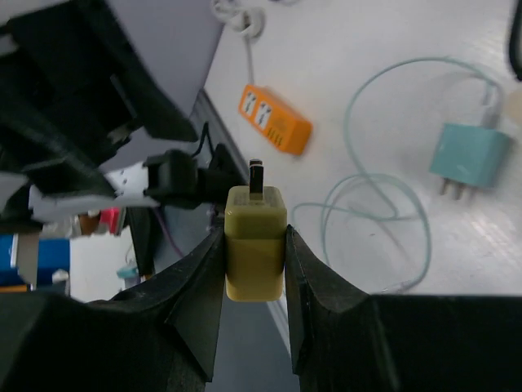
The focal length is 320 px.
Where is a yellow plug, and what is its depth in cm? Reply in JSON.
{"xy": [256, 210], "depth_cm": 13.2}
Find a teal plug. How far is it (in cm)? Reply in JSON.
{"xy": [470, 153], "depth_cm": 23.5}
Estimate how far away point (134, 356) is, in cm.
5.1
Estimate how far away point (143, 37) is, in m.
0.63
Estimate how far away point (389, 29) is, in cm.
32.9
